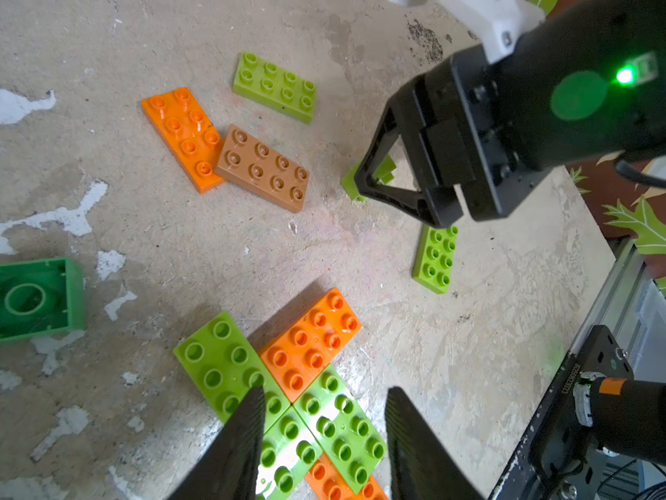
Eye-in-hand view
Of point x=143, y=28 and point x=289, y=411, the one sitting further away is point x=143, y=28.
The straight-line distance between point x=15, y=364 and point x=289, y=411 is 13 cm.
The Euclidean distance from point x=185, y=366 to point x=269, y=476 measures 7 cm.
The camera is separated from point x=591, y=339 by 33 cm.
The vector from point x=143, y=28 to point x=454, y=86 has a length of 22 cm.
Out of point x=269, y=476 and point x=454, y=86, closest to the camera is point x=454, y=86.
